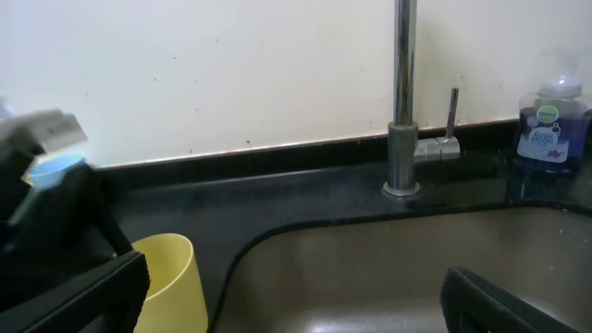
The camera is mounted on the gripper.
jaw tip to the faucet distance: 33.1 centimetres
